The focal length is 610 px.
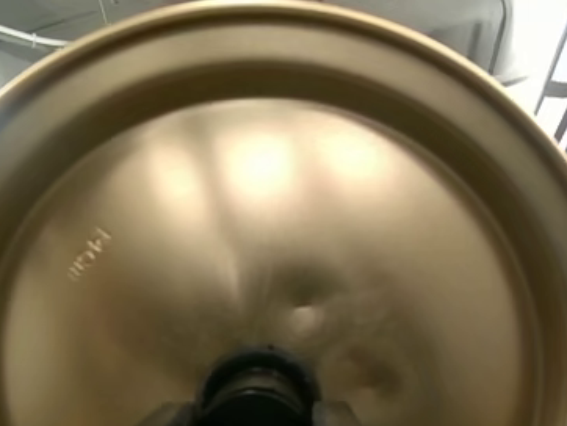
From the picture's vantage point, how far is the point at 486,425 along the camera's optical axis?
0.493 ft

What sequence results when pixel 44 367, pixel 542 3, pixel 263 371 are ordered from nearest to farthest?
pixel 263 371
pixel 44 367
pixel 542 3

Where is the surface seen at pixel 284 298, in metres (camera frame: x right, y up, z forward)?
(0.000, -0.022, 0.154)

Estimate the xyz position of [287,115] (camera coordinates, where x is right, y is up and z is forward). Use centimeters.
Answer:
(0.1, 2.4, 15.7)

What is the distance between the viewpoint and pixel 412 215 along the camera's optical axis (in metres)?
0.154

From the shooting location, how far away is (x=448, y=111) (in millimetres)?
149

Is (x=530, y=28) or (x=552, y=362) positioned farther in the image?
(x=530, y=28)

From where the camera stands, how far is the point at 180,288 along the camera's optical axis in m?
0.155

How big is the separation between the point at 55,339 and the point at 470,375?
107mm

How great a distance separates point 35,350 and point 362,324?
8.4 cm

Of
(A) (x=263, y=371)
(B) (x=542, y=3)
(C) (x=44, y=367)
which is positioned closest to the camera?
(A) (x=263, y=371)

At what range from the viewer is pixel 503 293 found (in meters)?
0.152

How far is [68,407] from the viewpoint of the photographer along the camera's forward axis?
156 mm

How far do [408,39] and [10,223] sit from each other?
0.108 metres

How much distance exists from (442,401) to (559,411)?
0.096 feet

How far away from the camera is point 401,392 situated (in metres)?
0.152

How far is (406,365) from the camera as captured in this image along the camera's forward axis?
153 mm

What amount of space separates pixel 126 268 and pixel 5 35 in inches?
99.46

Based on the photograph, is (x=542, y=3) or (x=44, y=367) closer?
(x=44, y=367)

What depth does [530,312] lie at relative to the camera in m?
0.151

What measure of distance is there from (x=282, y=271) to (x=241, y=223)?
1.6 cm

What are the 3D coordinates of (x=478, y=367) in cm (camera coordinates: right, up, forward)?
(5.0, -4.0, 15.1)
